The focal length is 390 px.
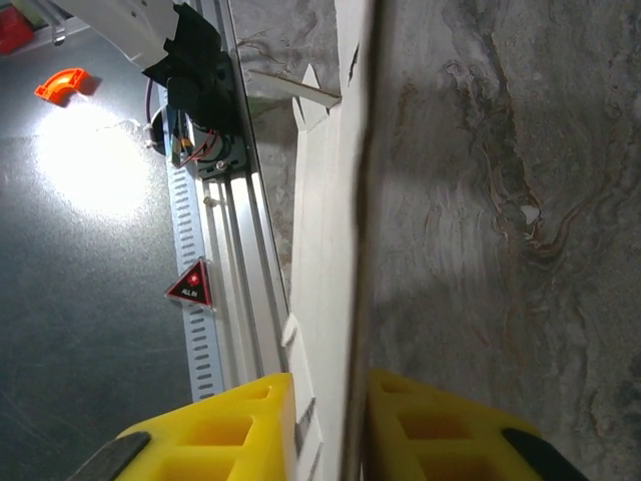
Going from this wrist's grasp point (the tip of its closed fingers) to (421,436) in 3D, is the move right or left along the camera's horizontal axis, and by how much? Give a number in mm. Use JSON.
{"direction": "right", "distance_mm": 17}

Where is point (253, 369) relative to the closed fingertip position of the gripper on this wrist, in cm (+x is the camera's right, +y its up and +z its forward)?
(-7.9, -11.1, 35.2)

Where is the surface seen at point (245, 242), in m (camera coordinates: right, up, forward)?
(-0.096, -0.001, 0.493)

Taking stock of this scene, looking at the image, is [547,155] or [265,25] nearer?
[547,155]

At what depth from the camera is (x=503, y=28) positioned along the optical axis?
0.504 metres

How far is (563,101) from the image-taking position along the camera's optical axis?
0.461 metres

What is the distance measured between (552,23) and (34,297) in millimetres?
775

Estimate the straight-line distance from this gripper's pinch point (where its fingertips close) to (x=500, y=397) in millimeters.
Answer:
366

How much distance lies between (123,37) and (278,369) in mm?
382

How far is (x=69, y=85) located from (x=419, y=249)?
1.945 ft

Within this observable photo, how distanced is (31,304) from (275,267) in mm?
350

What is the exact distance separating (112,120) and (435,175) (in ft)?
1.587

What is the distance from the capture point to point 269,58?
56.5 cm

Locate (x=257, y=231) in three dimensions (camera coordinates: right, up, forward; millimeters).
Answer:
(-80, 11, 493)

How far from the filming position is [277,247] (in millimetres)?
480

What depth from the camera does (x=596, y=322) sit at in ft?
1.282

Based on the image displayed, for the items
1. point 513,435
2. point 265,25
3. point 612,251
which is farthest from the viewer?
point 265,25

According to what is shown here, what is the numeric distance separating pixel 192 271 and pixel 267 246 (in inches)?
3.88

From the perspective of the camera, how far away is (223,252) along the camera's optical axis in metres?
0.494

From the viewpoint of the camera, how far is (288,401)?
0.081 metres

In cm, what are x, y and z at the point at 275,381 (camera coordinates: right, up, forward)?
(-1.0, -3.0, 8.4)

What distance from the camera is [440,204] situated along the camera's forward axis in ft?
1.496

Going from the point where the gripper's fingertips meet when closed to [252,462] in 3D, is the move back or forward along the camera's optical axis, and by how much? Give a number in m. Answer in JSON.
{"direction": "back", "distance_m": 0.037}

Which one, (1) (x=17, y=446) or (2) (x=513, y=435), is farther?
(1) (x=17, y=446)

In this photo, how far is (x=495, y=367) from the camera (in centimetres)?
39.8

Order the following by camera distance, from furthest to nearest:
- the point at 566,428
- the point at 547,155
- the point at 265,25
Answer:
the point at 265,25 → the point at 547,155 → the point at 566,428
